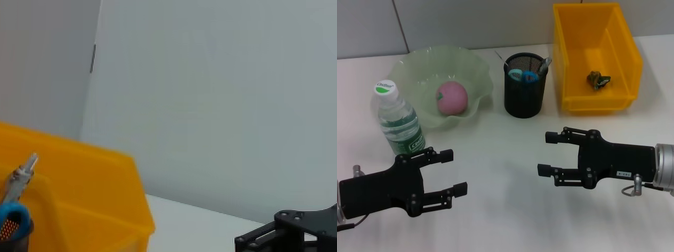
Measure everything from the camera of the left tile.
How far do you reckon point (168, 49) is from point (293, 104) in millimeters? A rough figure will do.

About 203 millimeters.

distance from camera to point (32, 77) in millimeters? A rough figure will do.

About 784 millimeters.

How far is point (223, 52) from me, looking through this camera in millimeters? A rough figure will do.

About 886 millimeters.

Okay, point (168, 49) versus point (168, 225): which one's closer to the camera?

Point (168, 225).

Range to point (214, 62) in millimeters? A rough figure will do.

About 891 millimeters.

